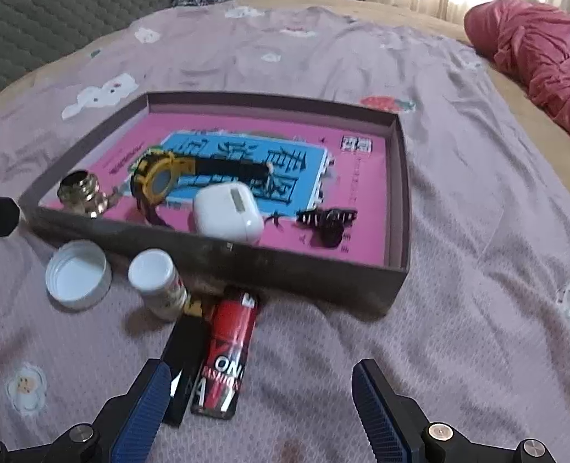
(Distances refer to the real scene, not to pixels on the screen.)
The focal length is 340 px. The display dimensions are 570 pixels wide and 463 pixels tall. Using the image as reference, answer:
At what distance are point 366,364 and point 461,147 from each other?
0.349 metres

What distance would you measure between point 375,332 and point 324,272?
1.91 inches

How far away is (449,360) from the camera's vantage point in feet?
0.567

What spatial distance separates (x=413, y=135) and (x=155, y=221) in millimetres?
298

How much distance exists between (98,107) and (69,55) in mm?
585

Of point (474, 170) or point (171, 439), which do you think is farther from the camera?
point (474, 170)

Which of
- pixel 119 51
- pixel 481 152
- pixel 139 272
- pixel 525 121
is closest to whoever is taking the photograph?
pixel 139 272

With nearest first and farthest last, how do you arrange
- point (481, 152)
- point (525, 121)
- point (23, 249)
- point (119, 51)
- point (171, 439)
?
point (171, 439), point (23, 249), point (481, 152), point (525, 121), point (119, 51)

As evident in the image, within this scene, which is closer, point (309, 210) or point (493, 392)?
point (493, 392)

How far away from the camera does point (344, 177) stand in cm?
29.1

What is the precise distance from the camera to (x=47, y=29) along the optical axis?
25.86 inches

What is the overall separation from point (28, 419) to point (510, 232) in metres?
0.392

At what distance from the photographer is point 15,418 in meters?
0.134

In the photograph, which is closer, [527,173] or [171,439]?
[171,439]

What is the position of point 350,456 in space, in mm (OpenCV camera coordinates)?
(35, 111, 141)

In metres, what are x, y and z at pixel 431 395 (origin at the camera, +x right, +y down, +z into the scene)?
(0.083, 0.088, 0.159)

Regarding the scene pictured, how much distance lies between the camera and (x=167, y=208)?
0.255m

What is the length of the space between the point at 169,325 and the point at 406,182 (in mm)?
195

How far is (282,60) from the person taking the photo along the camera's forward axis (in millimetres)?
532

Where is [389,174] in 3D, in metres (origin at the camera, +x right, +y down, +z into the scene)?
(0.093, -0.052, 0.292)

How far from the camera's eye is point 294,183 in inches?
11.13

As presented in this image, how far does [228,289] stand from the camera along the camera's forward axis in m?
0.207

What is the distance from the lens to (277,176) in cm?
28.8
